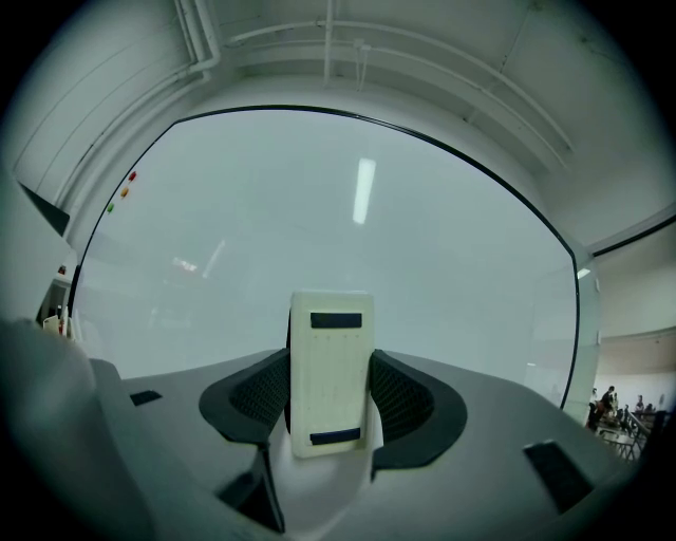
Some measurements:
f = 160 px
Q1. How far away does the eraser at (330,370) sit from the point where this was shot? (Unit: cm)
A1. 8.9 centimetres.

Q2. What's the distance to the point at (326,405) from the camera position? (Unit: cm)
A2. 8.4 centimetres.

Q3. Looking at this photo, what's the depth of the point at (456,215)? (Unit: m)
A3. 0.151 metres.

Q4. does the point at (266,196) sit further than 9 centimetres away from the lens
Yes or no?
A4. Yes.

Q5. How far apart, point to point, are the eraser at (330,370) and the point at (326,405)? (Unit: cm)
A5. 2.5 centimetres.

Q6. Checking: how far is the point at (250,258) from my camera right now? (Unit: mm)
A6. 136 millimetres.

